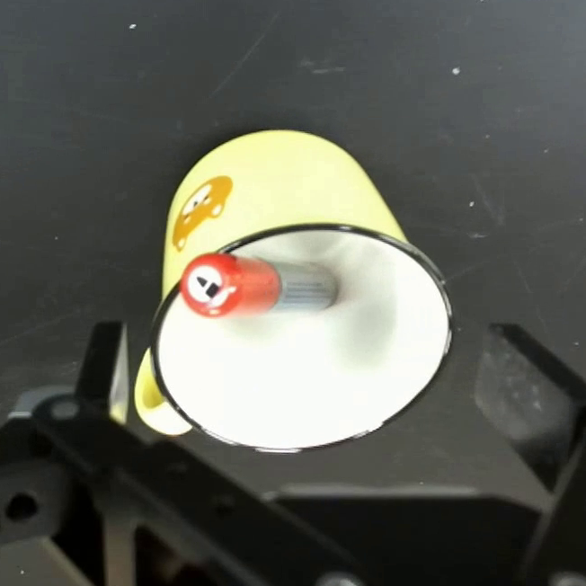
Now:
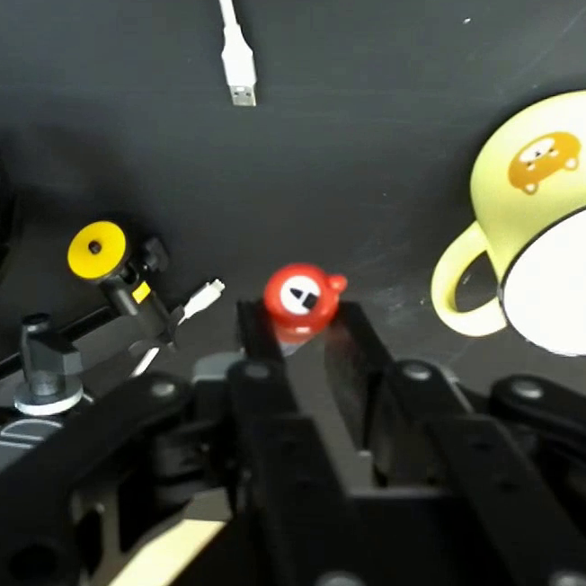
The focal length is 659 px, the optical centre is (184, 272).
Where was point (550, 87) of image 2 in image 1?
[234, 129]
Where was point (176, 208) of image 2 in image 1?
out of view
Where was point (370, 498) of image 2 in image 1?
on the gripper
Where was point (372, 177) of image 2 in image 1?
[40, 214]
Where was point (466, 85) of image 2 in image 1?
[139, 111]
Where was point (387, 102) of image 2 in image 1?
[48, 116]
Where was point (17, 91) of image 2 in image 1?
out of view
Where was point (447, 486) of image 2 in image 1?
on the gripper
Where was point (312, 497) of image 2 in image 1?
on the gripper
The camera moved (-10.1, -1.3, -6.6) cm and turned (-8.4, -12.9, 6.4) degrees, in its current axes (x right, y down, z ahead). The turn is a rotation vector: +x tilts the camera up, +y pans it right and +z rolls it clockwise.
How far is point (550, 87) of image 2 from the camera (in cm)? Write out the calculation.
Match in image 1: (234, 129)
Lens distortion: small
Corrected for the turn = (234, 129) rotated by (8.4, 12.9, -6.4) degrees = (371, 1)
Shift in x = 371 − 550 = -179 px
Pixels from centre = 371 − 184 = 187 px
Depth = (focal length × move right − pixels from centre × move ahead) / shift = (659 × (-10.1) − 187 × (-6.6)) / (-179) = (-6655.9 − (-1234.2)) / (-179) = -5421.7 / (-179) = 30.3 cm
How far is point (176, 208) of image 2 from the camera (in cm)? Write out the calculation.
Match in image 1: out of view, so can't triangulate
Depth ≈ 37.2 cm
